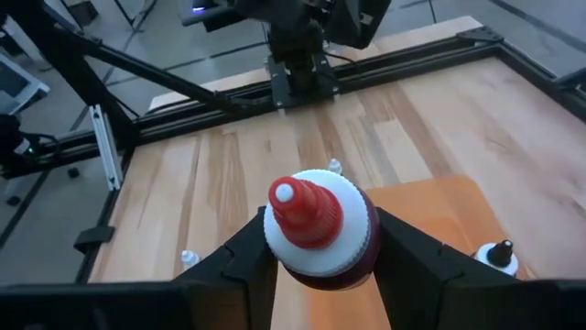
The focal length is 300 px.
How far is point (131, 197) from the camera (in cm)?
49.6
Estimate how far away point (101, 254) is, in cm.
42.8
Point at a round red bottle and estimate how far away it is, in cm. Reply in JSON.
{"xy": [319, 230], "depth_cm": 7.7}
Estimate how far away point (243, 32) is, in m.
3.069
